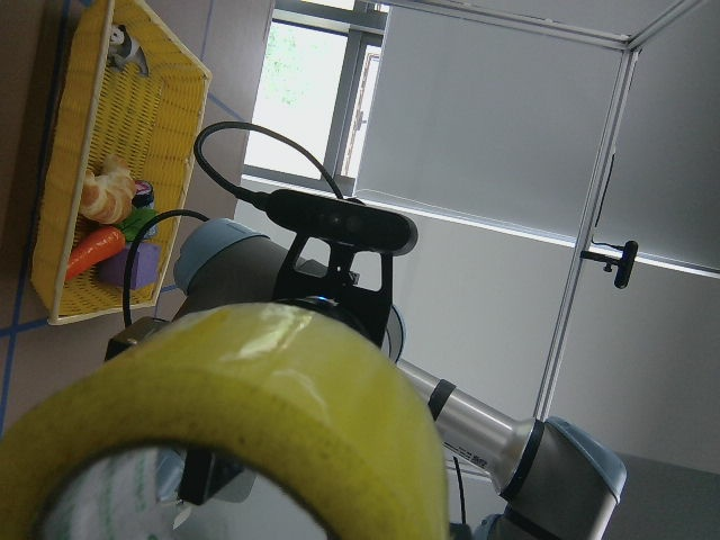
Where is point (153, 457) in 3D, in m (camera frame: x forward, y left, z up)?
(0.185, 0.073, -0.066)

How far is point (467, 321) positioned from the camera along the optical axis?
253.1 cm

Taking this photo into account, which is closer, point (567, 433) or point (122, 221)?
point (567, 433)

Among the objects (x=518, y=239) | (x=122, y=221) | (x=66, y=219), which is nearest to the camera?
(x=66, y=219)

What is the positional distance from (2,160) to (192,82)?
36.6cm

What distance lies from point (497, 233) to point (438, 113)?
2.148 ft

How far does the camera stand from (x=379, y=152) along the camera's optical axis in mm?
2574

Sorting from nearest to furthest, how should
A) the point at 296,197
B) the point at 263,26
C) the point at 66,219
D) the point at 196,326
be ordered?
the point at 196,326, the point at 296,197, the point at 66,219, the point at 263,26

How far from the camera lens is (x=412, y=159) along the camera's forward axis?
2571mm

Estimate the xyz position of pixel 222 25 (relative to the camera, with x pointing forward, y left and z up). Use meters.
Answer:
(1.032, 0.273, 0.489)

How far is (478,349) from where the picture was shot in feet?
8.340

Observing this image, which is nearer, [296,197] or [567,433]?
[296,197]

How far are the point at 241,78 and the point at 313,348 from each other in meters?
1.199

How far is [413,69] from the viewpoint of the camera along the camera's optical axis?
2.536 metres

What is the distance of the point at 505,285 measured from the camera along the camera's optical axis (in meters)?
2.513

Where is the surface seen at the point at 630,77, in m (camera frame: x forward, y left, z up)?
(1.309, -0.679, 0.491)

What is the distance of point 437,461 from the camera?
0.445 ft

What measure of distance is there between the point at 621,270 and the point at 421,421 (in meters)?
1.294

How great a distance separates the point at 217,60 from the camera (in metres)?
1.052

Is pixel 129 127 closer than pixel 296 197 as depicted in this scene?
No

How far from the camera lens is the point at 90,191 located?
0.642 m

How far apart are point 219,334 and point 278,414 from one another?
2.9cm

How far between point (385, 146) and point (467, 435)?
2093 millimetres
